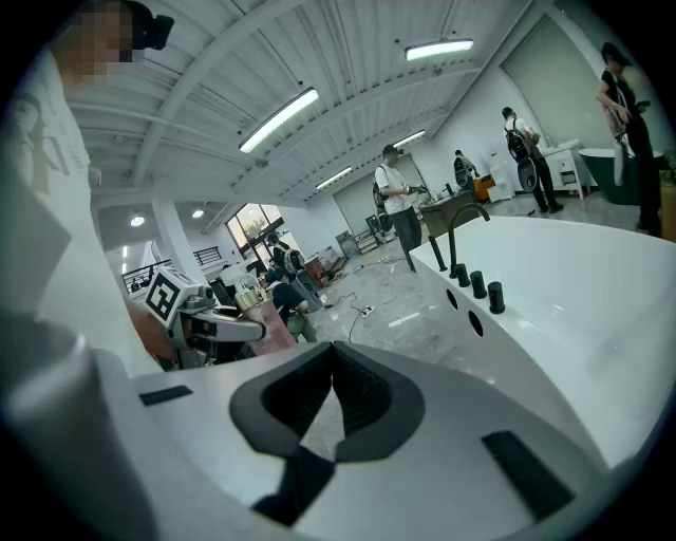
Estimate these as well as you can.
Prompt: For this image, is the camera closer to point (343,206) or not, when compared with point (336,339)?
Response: no

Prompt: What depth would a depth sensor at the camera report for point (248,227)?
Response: about 5.28 metres

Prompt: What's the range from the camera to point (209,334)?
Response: about 0.18 metres

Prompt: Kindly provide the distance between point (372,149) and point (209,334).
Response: about 5.38 metres

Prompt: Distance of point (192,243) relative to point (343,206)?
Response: about 6.54 metres

